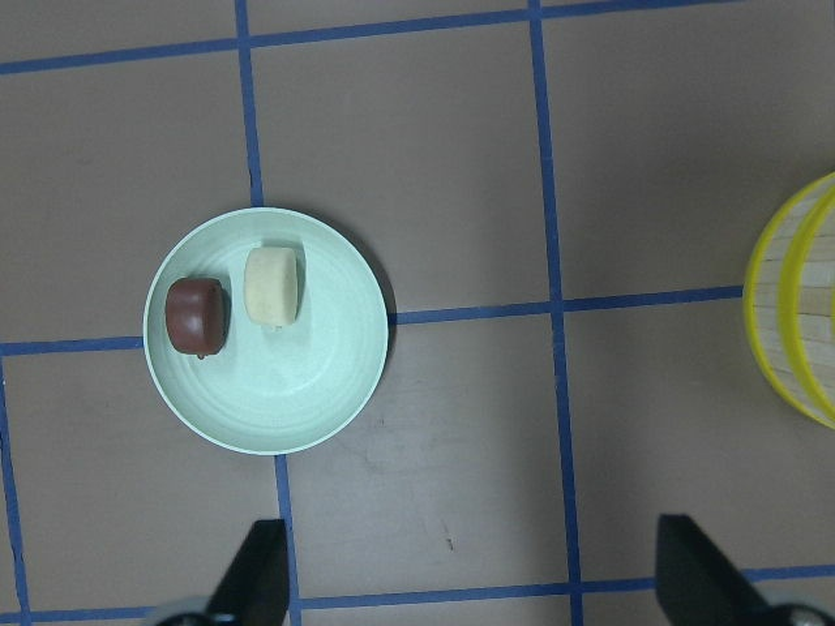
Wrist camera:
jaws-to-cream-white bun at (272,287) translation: Left: 5.1 inches, up: 1.8 inches, forward: 12.4 inches.
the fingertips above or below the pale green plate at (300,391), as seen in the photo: Below.
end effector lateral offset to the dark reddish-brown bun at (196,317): Left: 7.4 inches.
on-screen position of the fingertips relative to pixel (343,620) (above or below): Above.
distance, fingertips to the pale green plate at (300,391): 14.6 inches.
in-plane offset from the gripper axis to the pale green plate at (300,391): Left: 4.5 inches, down: 1.8 inches.
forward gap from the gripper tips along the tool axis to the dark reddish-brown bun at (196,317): 12.5 inches.
